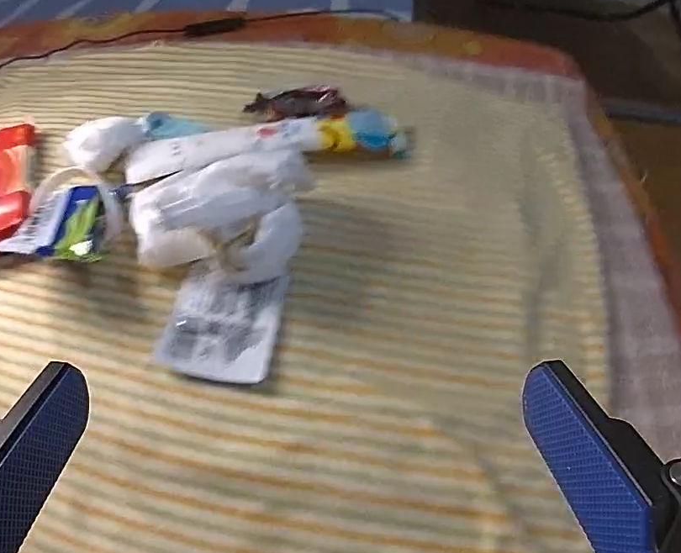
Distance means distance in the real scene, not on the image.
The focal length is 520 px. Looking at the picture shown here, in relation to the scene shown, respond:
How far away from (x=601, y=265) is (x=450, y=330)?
12.3 centimetres

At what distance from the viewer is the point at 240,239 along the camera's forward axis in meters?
0.260

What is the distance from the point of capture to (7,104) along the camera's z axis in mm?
413

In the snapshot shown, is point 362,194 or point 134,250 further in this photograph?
point 362,194

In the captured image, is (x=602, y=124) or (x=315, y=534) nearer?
(x=315, y=534)

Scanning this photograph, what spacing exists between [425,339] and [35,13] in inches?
32.94

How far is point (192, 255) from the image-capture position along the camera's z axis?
0.941 ft

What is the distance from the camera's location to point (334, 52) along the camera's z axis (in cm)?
44.9

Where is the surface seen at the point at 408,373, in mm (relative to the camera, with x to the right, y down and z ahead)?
(35, 50, 261)

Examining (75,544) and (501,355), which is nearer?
(75,544)

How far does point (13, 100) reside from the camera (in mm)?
417

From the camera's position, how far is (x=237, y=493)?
0.713 ft

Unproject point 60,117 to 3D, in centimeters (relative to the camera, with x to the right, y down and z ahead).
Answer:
(-24.7, -13.6, 39.3)

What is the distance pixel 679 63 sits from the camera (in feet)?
4.027

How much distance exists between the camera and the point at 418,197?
0.340 m

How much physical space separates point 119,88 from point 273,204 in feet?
0.826

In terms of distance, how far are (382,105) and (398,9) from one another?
307 mm

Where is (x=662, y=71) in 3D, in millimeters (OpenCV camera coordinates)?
(940, -552, 1190)

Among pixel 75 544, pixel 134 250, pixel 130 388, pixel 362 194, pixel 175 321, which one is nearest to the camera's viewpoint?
pixel 75 544

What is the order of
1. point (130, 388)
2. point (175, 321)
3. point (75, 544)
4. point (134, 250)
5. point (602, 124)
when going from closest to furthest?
point (75, 544) < point (130, 388) < point (175, 321) < point (134, 250) < point (602, 124)

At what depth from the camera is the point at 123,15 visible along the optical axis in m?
0.576

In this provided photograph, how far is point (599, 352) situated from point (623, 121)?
956mm

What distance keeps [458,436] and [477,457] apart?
14 millimetres
